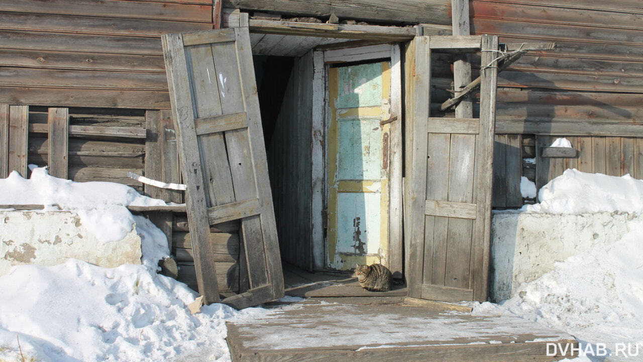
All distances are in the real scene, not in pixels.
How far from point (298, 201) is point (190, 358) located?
3.31 meters

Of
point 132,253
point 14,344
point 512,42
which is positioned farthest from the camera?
point 512,42

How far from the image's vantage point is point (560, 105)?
6051 millimetres

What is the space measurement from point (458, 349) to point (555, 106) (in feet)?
11.4

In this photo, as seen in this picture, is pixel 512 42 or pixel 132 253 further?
pixel 512 42

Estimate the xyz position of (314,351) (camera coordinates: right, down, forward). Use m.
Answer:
(-0.04, 1.13, 3.59)

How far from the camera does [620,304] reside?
16.8 feet

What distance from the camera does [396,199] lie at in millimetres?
5984

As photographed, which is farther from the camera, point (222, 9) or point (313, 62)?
point (313, 62)

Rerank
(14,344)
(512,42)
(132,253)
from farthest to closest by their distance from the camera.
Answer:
(512,42) > (132,253) > (14,344)

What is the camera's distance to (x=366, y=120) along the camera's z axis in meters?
6.20

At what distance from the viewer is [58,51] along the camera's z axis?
5.05 metres

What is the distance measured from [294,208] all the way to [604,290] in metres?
3.63

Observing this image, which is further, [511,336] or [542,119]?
[542,119]

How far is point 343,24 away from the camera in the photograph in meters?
5.50

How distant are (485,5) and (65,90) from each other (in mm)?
4347

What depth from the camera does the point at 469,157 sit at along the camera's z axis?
528 centimetres

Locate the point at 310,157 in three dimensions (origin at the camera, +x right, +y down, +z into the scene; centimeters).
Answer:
(-13, -28, 639)

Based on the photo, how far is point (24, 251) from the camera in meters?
4.68

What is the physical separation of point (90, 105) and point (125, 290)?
5.91ft

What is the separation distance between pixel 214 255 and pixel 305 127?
6.91ft

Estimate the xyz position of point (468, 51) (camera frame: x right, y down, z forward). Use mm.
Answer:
(1477, -1305, 5441)

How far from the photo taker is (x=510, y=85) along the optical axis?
5.92 meters
